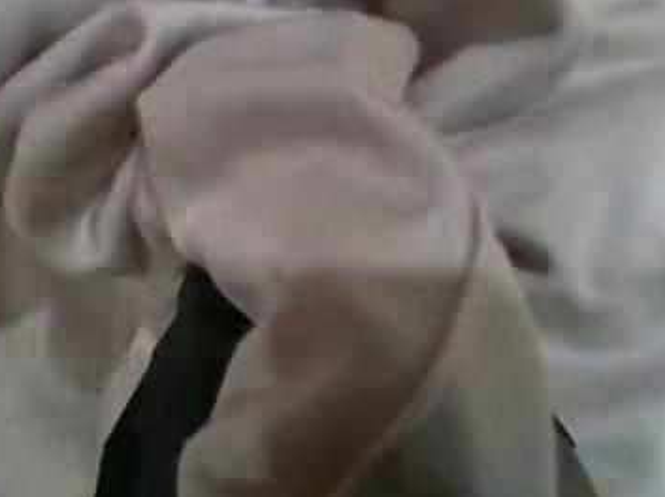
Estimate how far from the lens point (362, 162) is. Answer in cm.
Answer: 6.4 cm
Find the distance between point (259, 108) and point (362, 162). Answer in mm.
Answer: 13 mm
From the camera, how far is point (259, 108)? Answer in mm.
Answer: 71 mm
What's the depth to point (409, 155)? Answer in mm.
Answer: 65 mm
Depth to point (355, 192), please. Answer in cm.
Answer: 6.3 cm
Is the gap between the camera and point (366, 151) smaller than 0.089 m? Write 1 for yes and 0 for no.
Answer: 1
